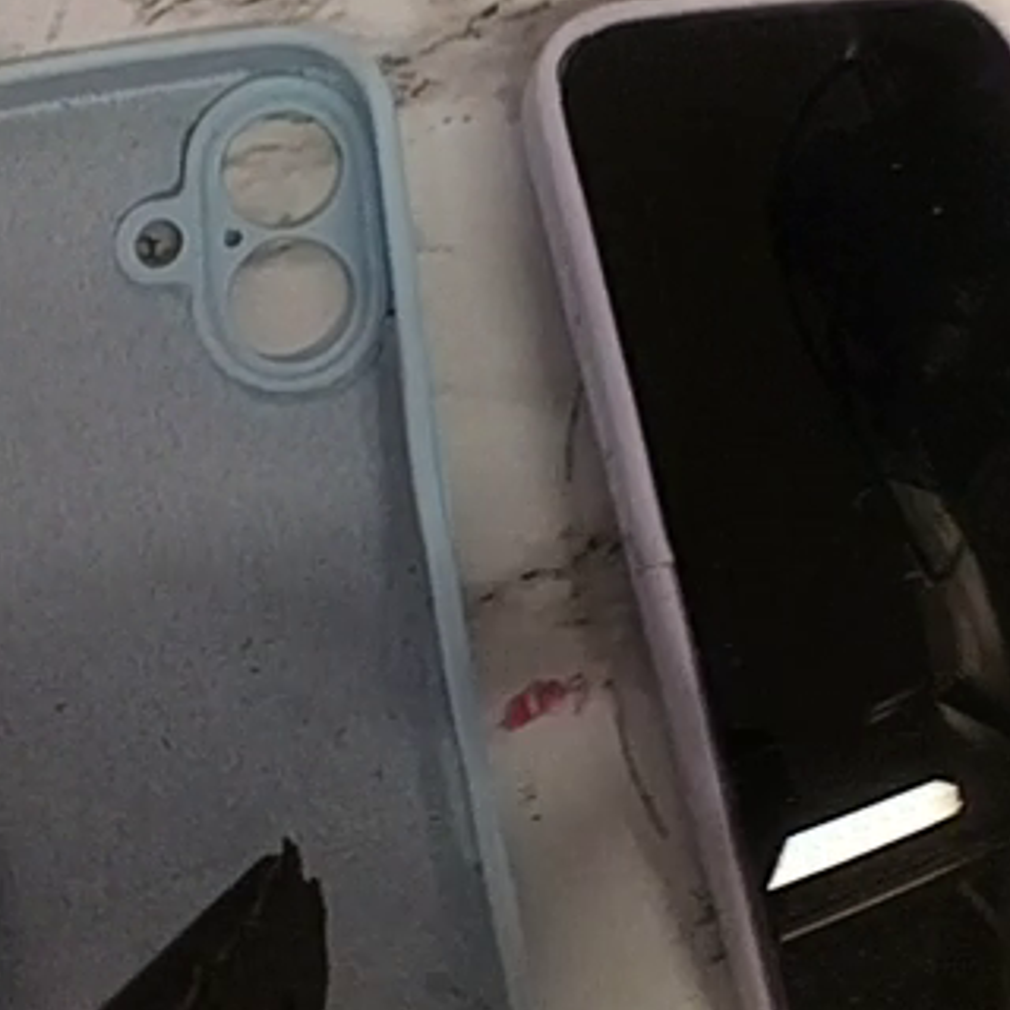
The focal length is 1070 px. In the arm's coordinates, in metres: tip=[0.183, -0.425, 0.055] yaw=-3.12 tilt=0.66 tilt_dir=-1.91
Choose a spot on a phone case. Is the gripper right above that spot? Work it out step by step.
Phone case: at (137, 553)
Spot straight below the gripper: (587, 828)
Offset right in the picture: about -0.056 m
Offset up in the picture: about 0.035 m
Picture right, in the arm's axes = (cos(yaw), sin(yaw)) = (cos(-3.12), sin(-3.12)) = (-1.000, -0.022)
Picture up, in the arm's axes = (-sin(yaw), cos(yaw)) = (0.022, -1.000)
Move = offset right * picture right + offset up * picture up = -0.056 * (-1.000, -0.022) + 0.035 * (0.022, -1.000) = (0.057, -0.034) m
Target = tip + move = (0.183, -0.425) + (0.057, -0.034) = (0.240, -0.459) m
Length of the move = sqrt(0.057^2 + (-0.034)^2) = 0.066 m
Lined up (within 0.02 m)? 0.066 >= 0.02, so no
